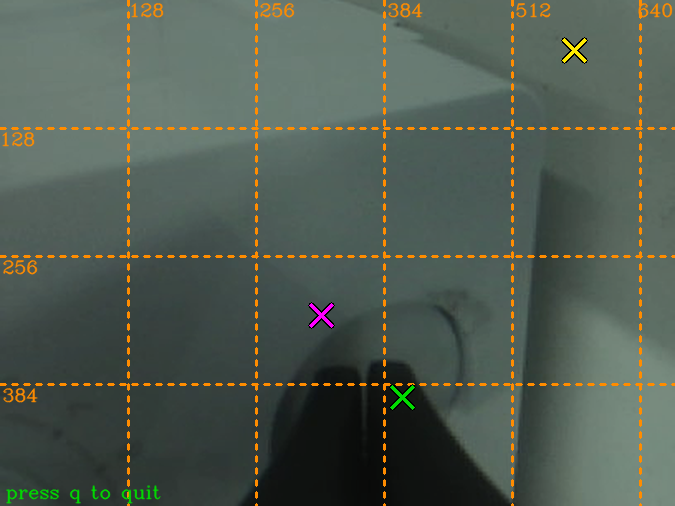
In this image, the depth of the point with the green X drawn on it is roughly 0.106 m.
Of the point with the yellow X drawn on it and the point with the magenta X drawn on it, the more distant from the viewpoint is the point with the yellow X drawn on it.
